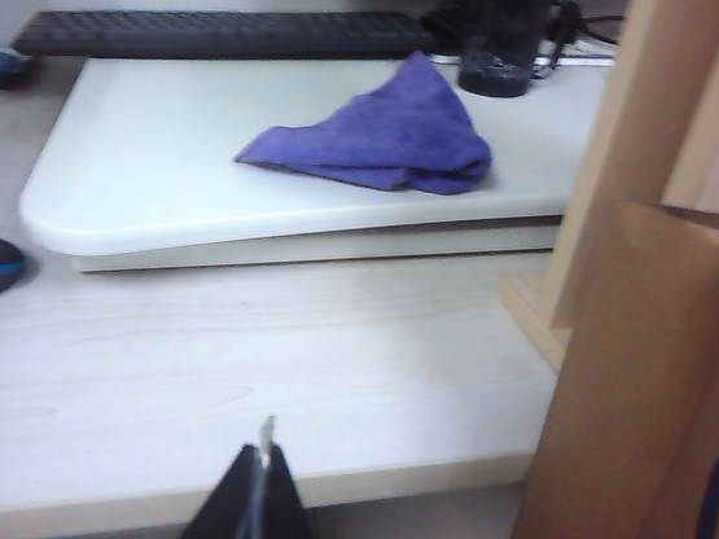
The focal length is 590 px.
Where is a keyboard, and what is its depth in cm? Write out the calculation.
Pixel: (108, 33)
Opposite edges: (20, 34), (434, 36)
Size in the image = sqrt((434 - 20)^2 + (36 - 34)^2) = 414 px
Physical size ≈ 44.5 cm
Distance from the camera = focal length * physical size / size in the image = 590 * 44.5 / 414 = 63.4 cm
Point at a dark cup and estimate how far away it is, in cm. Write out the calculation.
Pixel: (508, 7)
Opposite edges: (467, 27), (539, 41)
Size in the image = sqrt((539 - 467)^2 + (41 - 27)^2) = 73 px
Physical size ≈ 6.8 cm
Distance from the camera = focal length * physical size / size in the image = 590 * 6.8 / 73 = 55.0 cm
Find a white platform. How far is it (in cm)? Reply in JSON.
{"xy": [136, 176], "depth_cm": 39.0}
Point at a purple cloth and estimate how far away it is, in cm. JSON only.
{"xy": [402, 136], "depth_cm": 39.4}
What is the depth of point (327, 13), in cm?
72.1
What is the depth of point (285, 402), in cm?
30.9
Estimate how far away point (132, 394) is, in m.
0.31
